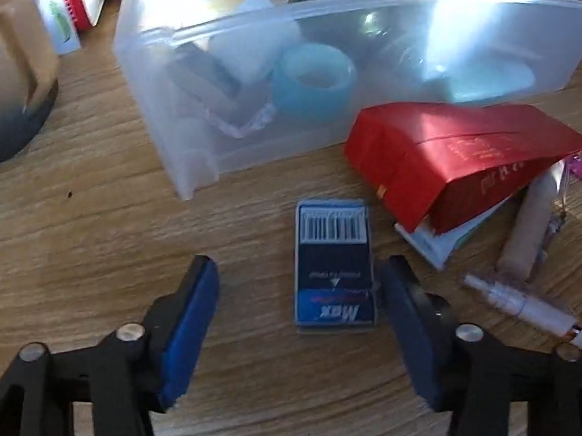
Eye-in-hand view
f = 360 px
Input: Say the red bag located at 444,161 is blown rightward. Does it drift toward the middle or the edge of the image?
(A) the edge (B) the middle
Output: A
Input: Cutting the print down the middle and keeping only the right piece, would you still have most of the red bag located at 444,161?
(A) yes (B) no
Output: A
